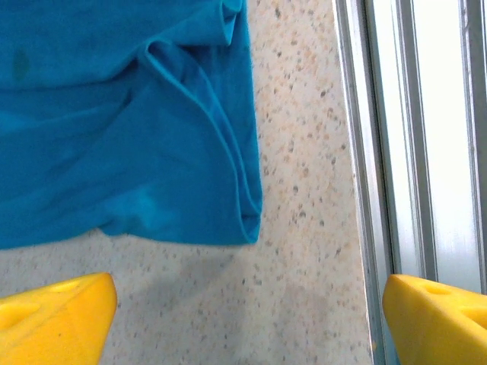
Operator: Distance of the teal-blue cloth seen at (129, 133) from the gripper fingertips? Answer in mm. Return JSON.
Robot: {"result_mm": 146}
